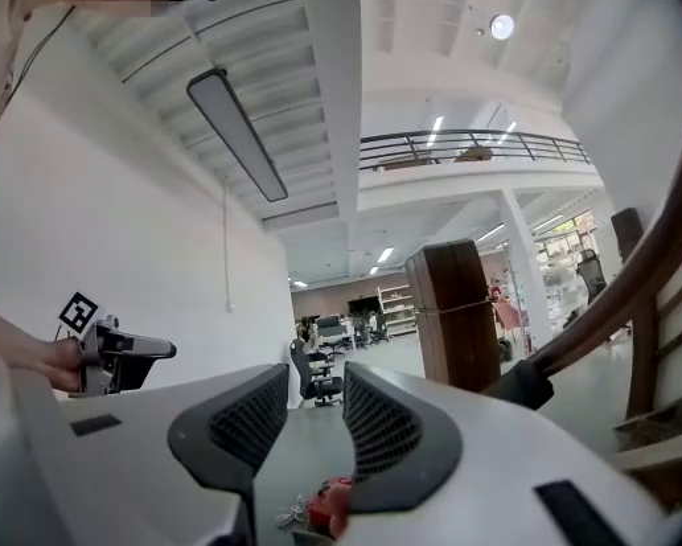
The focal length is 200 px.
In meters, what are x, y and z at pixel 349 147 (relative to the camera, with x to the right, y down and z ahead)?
(0.090, -1.051, 1.515)

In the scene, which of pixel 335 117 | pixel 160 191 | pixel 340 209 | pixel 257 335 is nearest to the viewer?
pixel 160 191

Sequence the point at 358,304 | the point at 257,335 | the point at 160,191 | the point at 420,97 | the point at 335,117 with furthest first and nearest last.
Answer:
the point at 358,304 > the point at 420,97 > the point at 257,335 > the point at 335,117 > the point at 160,191

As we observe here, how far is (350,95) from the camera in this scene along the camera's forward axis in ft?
3.36

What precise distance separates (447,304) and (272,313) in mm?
2457

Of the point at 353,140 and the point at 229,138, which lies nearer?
the point at 229,138

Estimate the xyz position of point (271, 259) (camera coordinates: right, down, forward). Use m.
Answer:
(-1.066, -0.204, 2.944)

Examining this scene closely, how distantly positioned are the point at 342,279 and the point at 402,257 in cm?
188.8

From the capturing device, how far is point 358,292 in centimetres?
611.2

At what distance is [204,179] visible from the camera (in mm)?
1430

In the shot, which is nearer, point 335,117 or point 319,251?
point 335,117

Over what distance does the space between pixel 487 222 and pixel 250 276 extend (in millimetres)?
5631

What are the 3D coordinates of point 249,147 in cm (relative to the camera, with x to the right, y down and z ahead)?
(-57.4, -81.3, 107.1)

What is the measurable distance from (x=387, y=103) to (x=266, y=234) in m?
3.90

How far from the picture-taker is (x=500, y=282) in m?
5.42

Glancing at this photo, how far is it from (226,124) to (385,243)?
4428 millimetres

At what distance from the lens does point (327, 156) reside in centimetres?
182.6

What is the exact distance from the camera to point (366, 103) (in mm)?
3529

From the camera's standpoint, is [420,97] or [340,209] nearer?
[340,209]

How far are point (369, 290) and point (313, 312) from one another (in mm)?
1847

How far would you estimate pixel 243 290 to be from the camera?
1898mm

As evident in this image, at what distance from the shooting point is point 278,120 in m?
1.28

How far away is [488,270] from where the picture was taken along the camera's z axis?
5.59 meters
